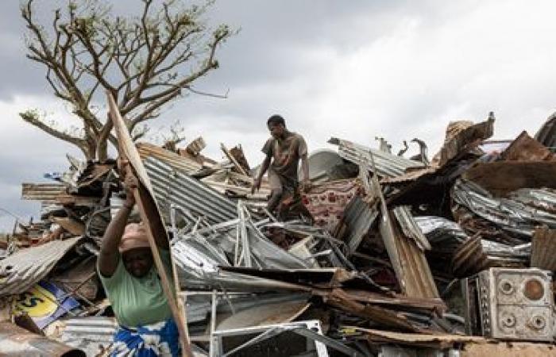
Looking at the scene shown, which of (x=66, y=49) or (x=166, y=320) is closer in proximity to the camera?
(x=166, y=320)

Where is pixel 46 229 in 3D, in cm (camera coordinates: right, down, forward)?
(-351, 78, 1130)

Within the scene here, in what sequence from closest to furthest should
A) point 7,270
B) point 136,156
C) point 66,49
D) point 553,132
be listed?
point 136,156 < point 7,270 < point 553,132 < point 66,49

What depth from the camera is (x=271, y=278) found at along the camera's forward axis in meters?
5.41

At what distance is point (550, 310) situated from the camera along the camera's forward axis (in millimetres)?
5270

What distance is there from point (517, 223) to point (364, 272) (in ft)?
6.39

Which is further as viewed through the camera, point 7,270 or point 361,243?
point 7,270

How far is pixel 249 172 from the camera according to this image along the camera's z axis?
34.8 ft

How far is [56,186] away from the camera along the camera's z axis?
11.0m

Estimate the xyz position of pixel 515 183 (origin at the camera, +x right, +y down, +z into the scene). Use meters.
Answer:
(2.82, 0.06, 8.83)

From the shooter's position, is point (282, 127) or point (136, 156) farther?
point (282, 127)

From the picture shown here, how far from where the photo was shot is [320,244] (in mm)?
7359

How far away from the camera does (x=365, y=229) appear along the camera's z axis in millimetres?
6996

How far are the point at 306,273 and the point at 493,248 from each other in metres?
2.58

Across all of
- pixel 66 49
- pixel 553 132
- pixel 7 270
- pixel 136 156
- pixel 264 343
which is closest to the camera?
pixel 136 156

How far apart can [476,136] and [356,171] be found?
2.89 m

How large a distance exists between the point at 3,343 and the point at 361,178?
4.18 meters

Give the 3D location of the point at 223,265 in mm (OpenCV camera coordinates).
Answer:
(-458, 733, 6273)

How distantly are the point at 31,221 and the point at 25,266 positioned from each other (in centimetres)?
436

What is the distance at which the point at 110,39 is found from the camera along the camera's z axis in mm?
19984

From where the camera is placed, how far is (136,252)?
324cm

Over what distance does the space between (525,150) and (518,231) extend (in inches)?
70.8

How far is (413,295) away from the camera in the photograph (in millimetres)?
6359
